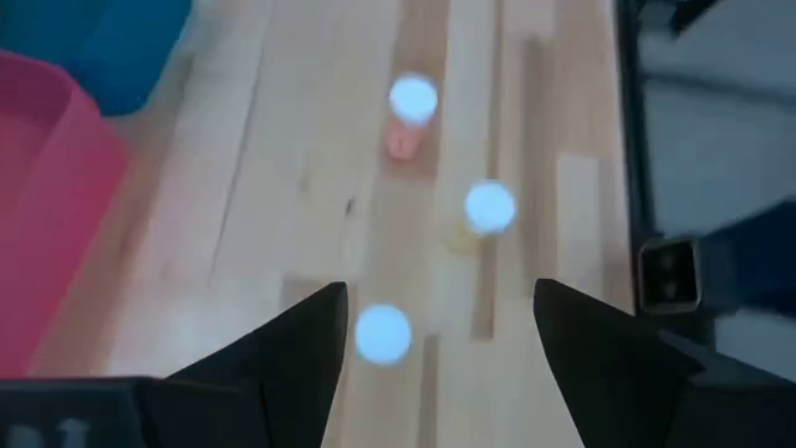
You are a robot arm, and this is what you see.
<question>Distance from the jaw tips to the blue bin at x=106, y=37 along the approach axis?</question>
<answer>0.138 meters</answer>
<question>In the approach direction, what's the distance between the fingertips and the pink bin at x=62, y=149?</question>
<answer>0.097 meters</answer>
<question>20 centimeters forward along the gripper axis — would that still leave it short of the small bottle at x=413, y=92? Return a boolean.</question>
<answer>false</answer>
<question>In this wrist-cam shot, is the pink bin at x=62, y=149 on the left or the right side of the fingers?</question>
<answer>left</answer>
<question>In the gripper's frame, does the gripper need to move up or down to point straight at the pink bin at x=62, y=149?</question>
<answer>up</answer>
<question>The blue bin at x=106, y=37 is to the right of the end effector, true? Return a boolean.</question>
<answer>false</answer>
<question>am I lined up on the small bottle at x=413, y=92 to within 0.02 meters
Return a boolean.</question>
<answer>false</answer>
